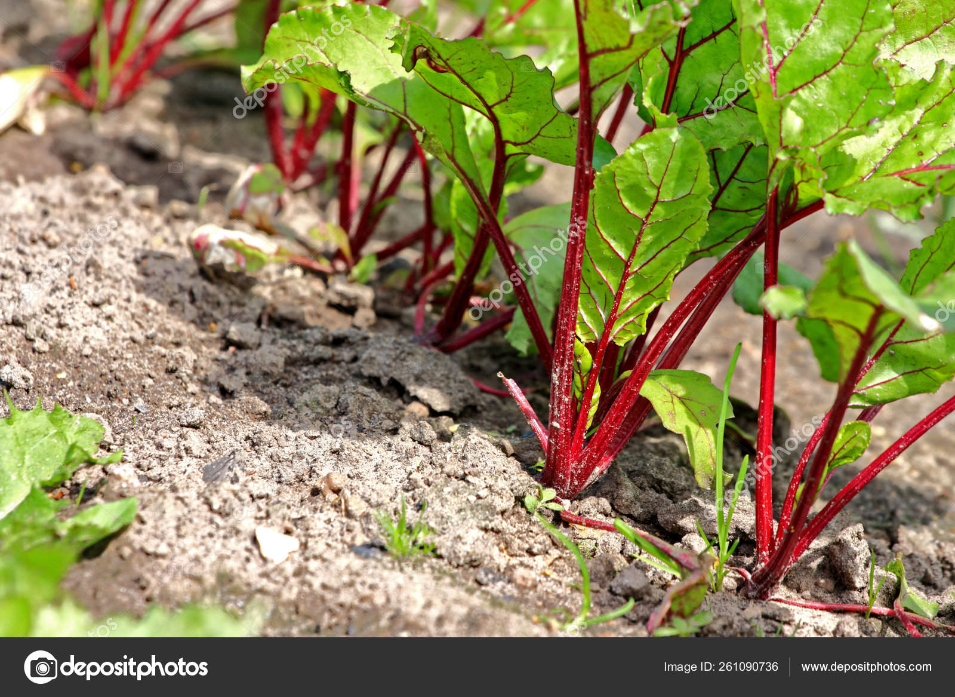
How big is the crinkled green leaf @ (642,232) along its longest side (meters)? 0.079 m
How big is the small green sprout @ (721,507) along its longest side (meters)? 0.084 m
How far away does the thick red stalk @ (767,385) sit from the point where this was shot (meters)? 0.372 m
